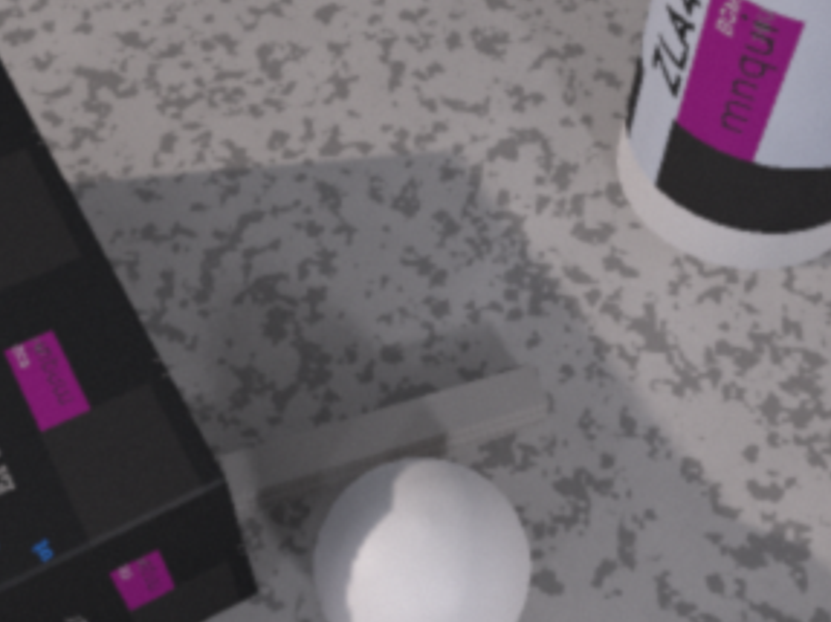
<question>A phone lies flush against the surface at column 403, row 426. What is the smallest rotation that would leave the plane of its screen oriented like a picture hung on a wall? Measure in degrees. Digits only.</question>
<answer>89</answer>
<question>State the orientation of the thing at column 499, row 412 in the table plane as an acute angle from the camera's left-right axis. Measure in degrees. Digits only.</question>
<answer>19</answer>
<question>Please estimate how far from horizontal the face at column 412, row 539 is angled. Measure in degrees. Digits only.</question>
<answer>10</answer>
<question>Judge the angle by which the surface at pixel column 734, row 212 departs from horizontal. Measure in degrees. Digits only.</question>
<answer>90</answer>
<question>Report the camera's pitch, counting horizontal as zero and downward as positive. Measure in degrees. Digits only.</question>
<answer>57</answer>
